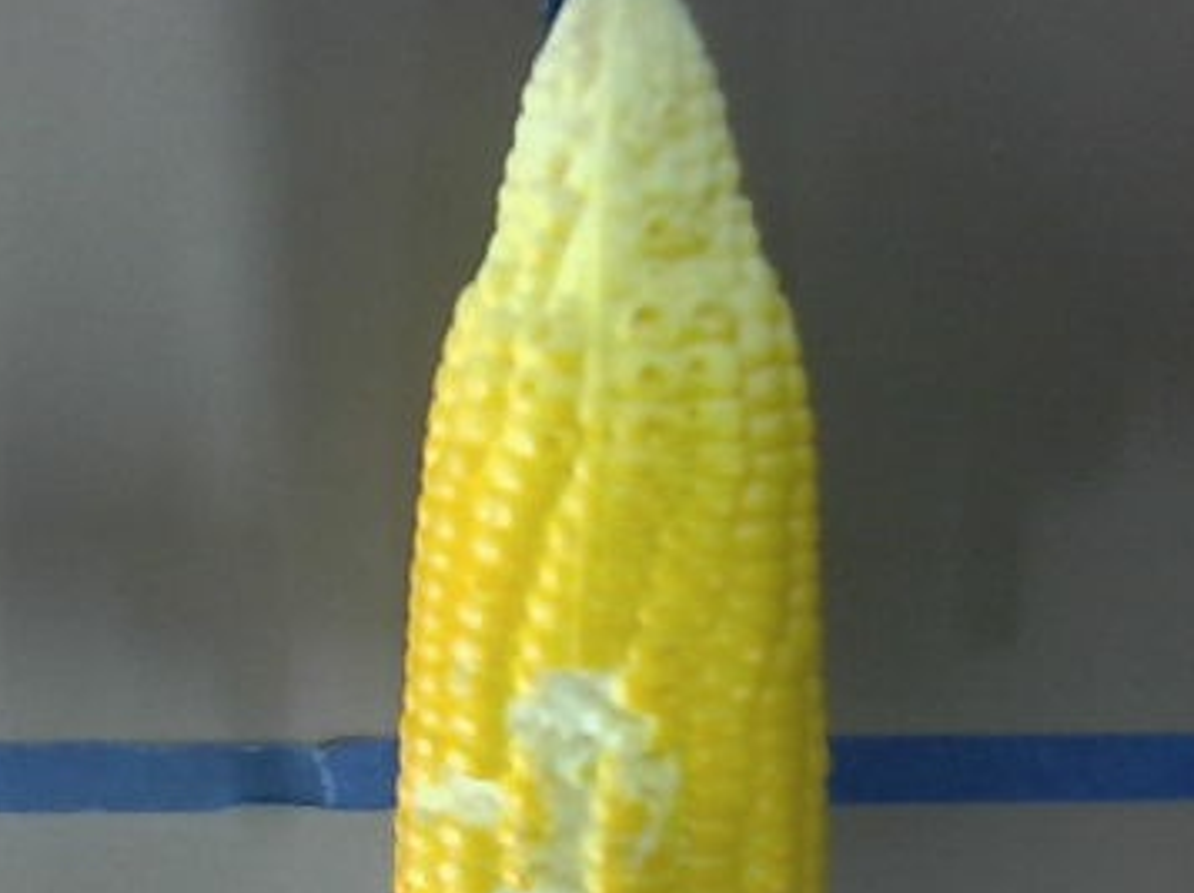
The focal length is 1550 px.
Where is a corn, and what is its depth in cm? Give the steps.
Position in the image: (620, 700)
Edge pixels: (407, 630), (821, 643)
Apparent size = √((821 − 407)² + (643 − 630)²) = 414 px
Real size ≈ 4.3 cm
Distance from the camera = focal length × real size / apparent size = 1550 × 4.3 / 414 = 16.1 cm
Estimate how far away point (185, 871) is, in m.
0.21
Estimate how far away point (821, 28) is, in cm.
18.5
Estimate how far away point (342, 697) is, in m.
0.20
